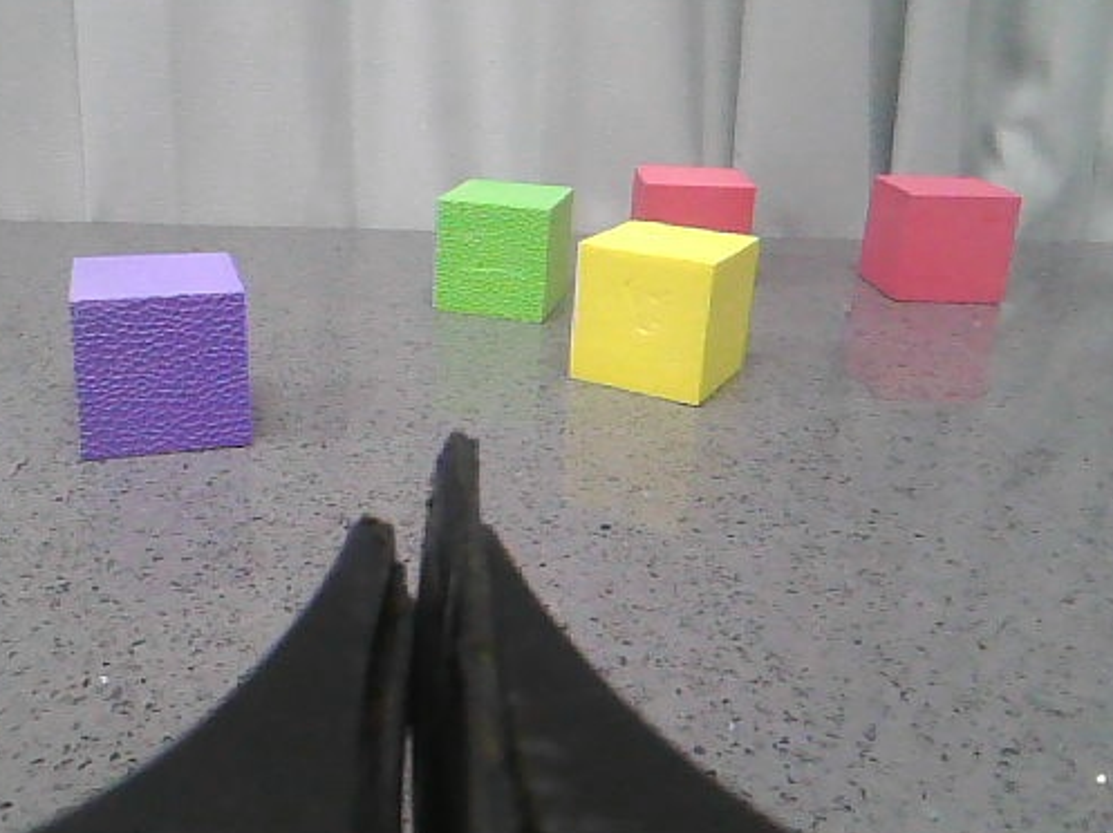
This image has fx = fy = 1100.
Reading this image like a line of English text, which would you reach first, the yellow cube seen at 663,289 or the purple cube seen at 160,321? the purple cube
Would a coin placed midway between the pink cube seen at 704,198 and the resting block seen at 504,234 be on the left of the resting block seen at 504,234 in the photo? no
Which way, left or right in the camera view, would the purple cube seen at 160,321 need to slide to close the horizontal gap with the pink cube seen at 704,198? right
